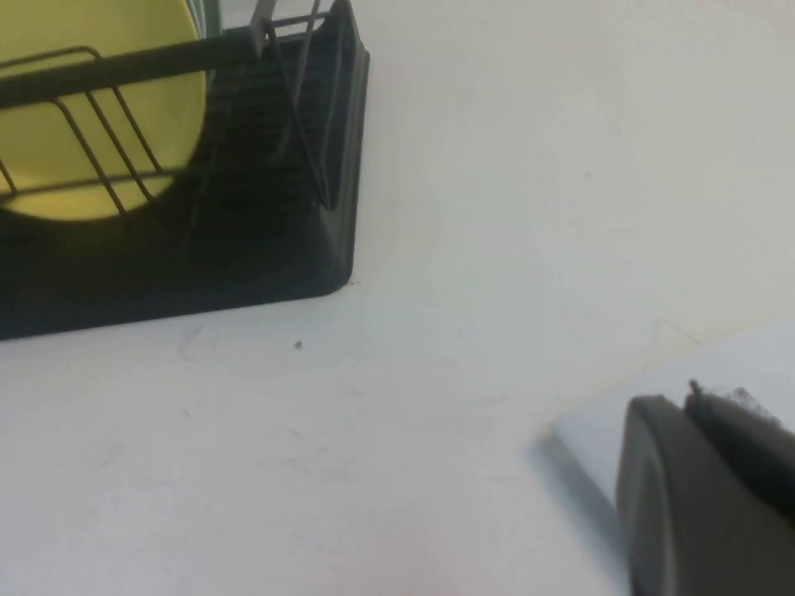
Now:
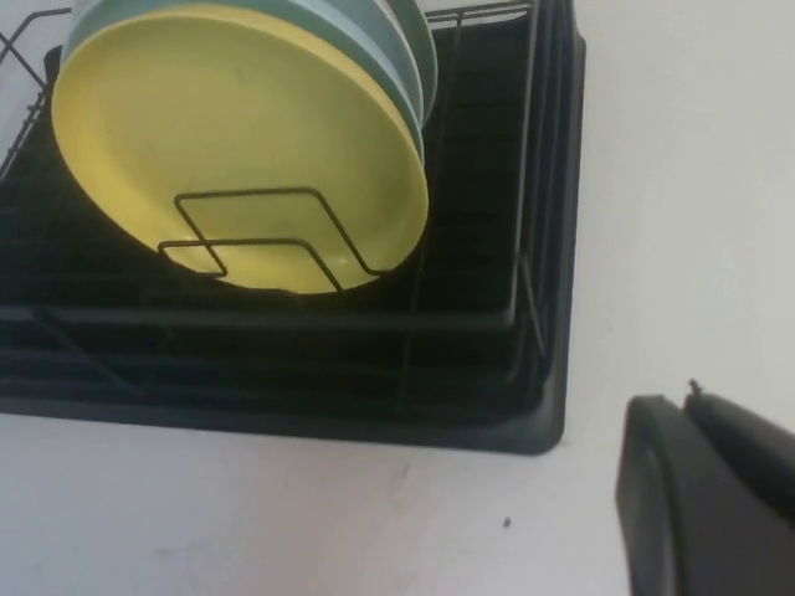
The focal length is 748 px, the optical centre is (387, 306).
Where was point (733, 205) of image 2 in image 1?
[493, 124]
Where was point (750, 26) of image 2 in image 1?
[500, 34]
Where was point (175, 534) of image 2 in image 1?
out of view
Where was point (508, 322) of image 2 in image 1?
[285, 149]
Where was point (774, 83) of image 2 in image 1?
[520, 59]
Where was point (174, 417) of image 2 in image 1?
out of view
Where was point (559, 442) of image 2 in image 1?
[348, 282]
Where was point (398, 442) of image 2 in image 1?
[191, 311]
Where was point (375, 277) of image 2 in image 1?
[172, 180]
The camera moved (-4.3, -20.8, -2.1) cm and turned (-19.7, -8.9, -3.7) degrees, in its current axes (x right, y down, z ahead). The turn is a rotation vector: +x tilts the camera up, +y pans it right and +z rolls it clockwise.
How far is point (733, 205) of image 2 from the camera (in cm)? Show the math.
Match in image 1: (493, 124)
Lens distortion: small
Corrected for the turn = (493, 124) rotated by (19.7, 8.9, 3.7) degrees = (668, -188)
Parallax in y = -188 − 205 = -393 px
Pixels from centre = -188 − 306 = -494 px
Depth = (focal length × move down − pixels from centre × move ahead) ÷ parallax = (748 × (-20.8) − (-494) × (-2.1)) ÷ (-393) = (-15558.4 − 1037.4) ÷ (-393) = -16595.8 ÷ (-393) = 42.2 cm
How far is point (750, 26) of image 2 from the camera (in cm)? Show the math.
Match in image 1: (500, 34)
Lens distortion: small
Corrected for the turn = (500, 34) rotated by (19.7, 8.9, 3.7) degrees = (697, -322)
Parallax in y = -322 − 26 = -348 px
Pixels from centre = -322 − 306 = -628 px
Depth = (focal length × move down − pixels from centre × move ahead) ÷ parallax = (748 × (-20.8) − (-628) × (-2.1)) ÷ (-348) = (-15558.4 − 1318.8) ÷ (-348) = -16877.2 ÷ (-348) = 48.5 cm
